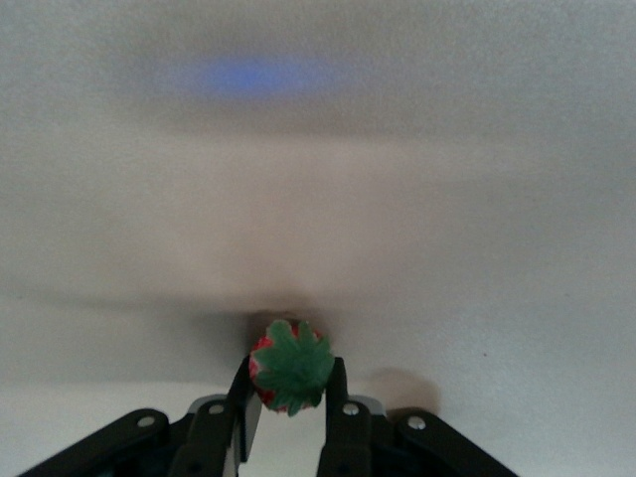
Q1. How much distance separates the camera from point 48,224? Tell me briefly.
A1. 4.7 in, roughly.

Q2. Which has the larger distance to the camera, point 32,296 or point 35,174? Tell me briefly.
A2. That would be point 32,296.

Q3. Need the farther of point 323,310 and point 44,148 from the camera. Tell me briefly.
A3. That's point 323,310.

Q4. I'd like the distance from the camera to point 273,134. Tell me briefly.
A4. About 4.3 in from the camera.

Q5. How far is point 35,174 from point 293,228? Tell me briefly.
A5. About 3.0 in.

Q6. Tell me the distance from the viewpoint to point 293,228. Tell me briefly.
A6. I'd say 5.0 in.

